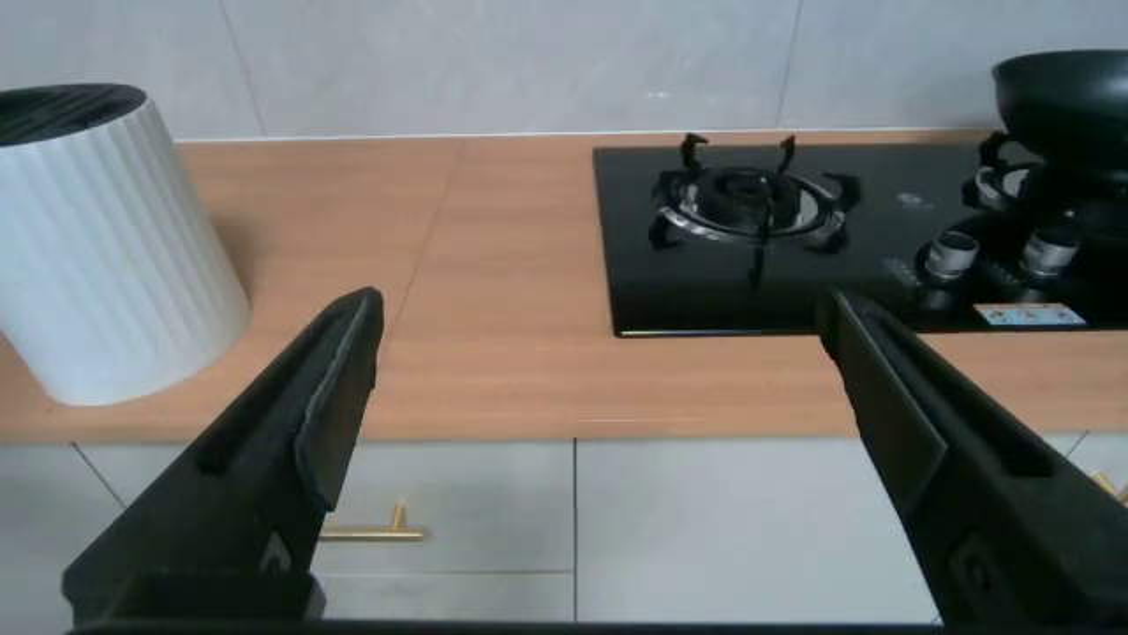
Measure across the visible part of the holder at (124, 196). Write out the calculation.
True size ≈ 23.4 cm
Edge pixels: (124, 85), (124, 401)
Size in the image = 401 - 85 = 316 px
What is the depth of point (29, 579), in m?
0.620
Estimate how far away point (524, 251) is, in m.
0.548
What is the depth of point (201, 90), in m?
0.840
